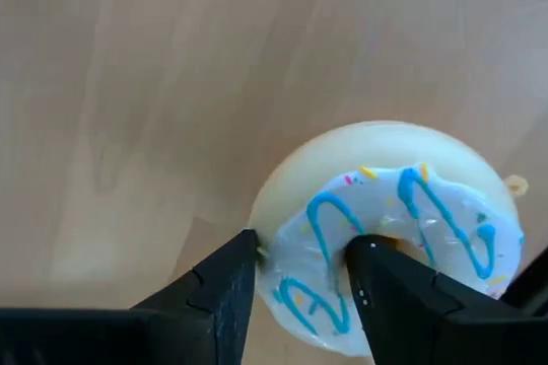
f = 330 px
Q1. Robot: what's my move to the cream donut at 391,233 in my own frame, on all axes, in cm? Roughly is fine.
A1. 3 right, 1 up, 1 back

